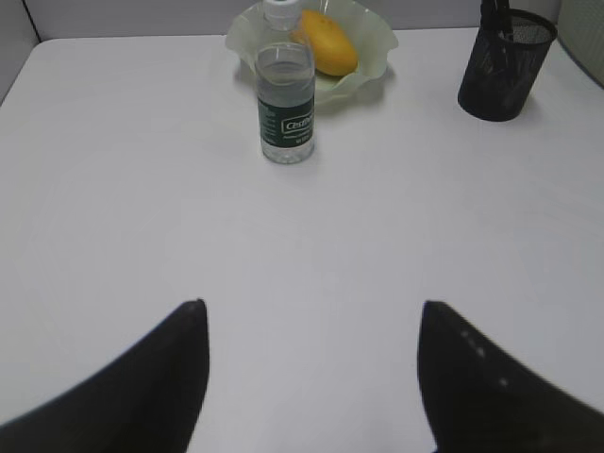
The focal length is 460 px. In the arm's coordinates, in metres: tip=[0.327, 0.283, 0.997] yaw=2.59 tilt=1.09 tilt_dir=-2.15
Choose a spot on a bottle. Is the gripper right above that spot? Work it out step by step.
Bottle: at (284, 57)
Where the gripper would land: below the image
Gap right in the image ≈ -0.016 m
Gap up in the image ≈ 0.331 m
Image right, in the arm's axes = (cos(yaw), sin(yaw)) = (cos(2.59), sin(2.59)) = (-0.852, 0.524)
Image up, in the arm's axes = (-sin(yaw), cos(yaw)) = (-0.524, -0.852)
Move = gap right · image right + gap up · image up = -0.016 · (-0.852, 0.524) + 0.331 · (-0.524, -0.852) = (-0.160, -0.290) m
New position = tip + move = (0.327, 0.283) + (-0.160, -0.290) = (0.167, -0.007) m
Distance to move = √((-0.160)² + (-0.290)²) = 0.331 m
Lined up (within 0.02 m)? 0.331 ≥ 0.02, so no
